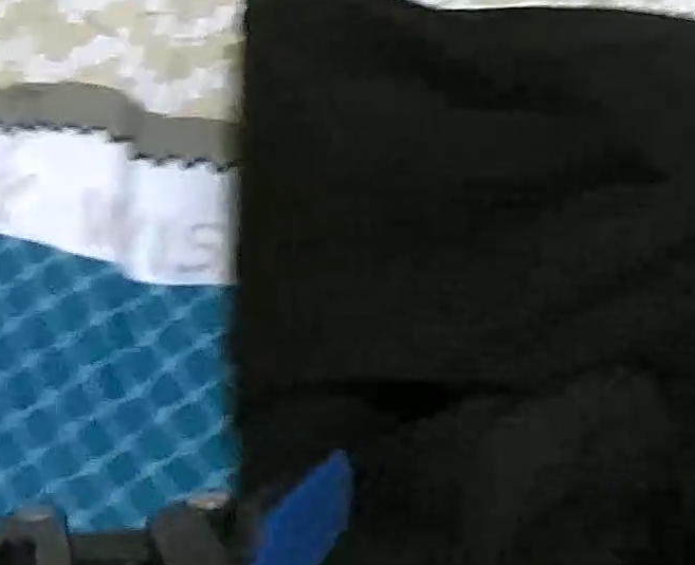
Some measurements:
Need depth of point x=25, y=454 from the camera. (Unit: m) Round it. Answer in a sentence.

Point x=25, y=454 appears at a camera distance of 0.18 meters.

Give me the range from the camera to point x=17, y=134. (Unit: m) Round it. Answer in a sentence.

In camera coordinates, point x=17, y=134 has a depth of 0.23 meters.

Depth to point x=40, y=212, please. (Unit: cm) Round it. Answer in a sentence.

Looking through the camera, point x=40, y=212 is about 22 centimeters away.

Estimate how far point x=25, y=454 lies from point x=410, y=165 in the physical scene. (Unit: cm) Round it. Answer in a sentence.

The Euclidean distance from point x=410, y=165 to point x=25, y=454 measures 12 centimeters.

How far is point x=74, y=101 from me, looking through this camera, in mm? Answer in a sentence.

Relative to the camera, point x=74, y=101 sits at a depth of 245 millimeters.

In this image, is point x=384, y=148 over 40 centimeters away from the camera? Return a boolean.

False

